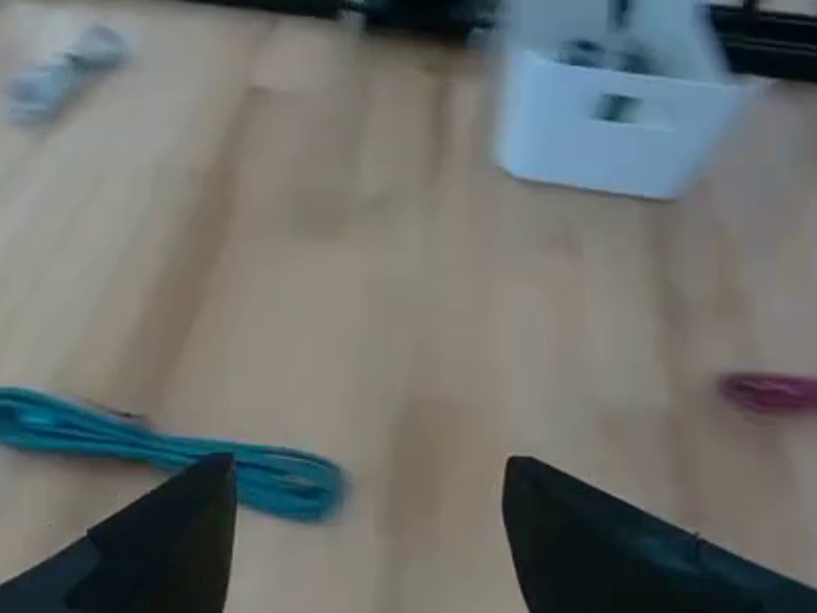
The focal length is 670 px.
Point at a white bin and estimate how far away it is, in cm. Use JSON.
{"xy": [632, 157], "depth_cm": 40.5}
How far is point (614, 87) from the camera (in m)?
0.372
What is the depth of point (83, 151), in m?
0.434
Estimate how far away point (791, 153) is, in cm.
46.5
